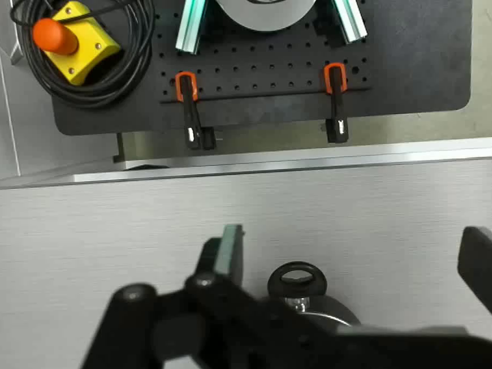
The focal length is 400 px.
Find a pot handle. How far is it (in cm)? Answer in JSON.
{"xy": [307, 287], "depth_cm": 55.3}
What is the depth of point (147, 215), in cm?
65.2
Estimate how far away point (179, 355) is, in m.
0.114
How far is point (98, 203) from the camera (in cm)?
65.0
